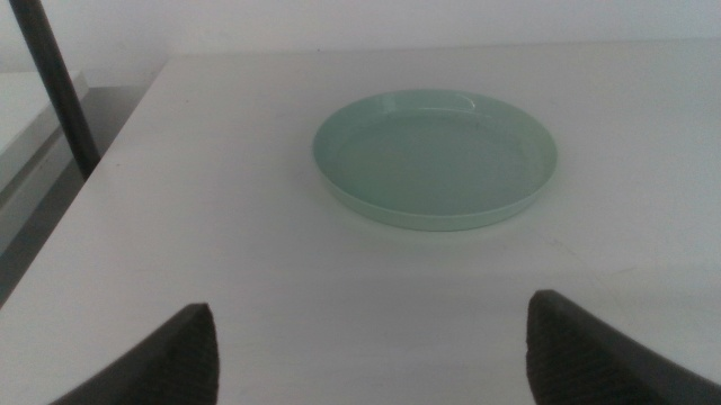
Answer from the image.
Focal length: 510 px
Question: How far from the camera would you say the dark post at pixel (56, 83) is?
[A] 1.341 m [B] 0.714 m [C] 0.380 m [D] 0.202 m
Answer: C

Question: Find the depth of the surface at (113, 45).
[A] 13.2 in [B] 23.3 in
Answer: B

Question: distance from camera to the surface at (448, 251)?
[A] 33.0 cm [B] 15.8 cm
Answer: A

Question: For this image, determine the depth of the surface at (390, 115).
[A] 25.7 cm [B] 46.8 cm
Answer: B

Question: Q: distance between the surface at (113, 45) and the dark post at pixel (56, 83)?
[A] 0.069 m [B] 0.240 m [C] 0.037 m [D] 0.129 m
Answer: B

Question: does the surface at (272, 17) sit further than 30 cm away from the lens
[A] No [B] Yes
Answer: B

